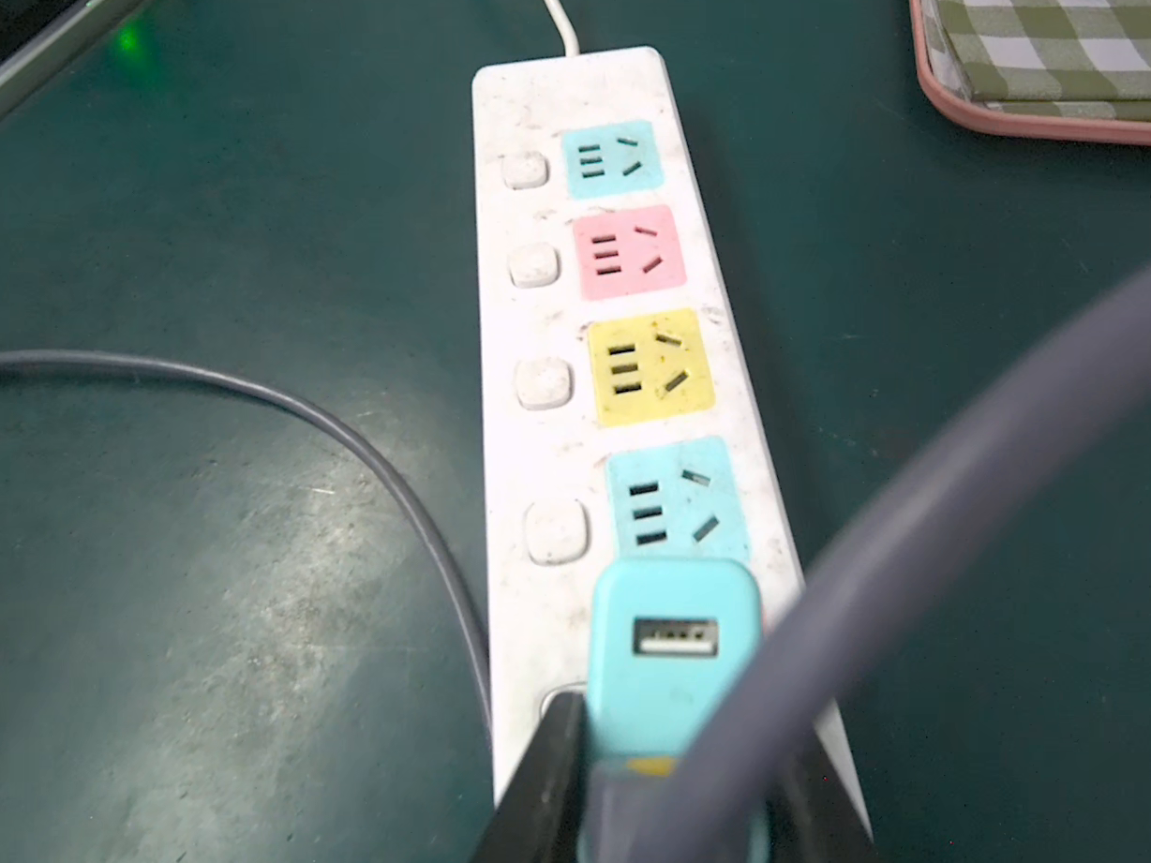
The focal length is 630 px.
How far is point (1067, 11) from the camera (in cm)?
32.2
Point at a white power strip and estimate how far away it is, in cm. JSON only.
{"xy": [611, 340], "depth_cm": 18.5}
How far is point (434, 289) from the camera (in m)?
0.245
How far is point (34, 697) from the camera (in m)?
0.173
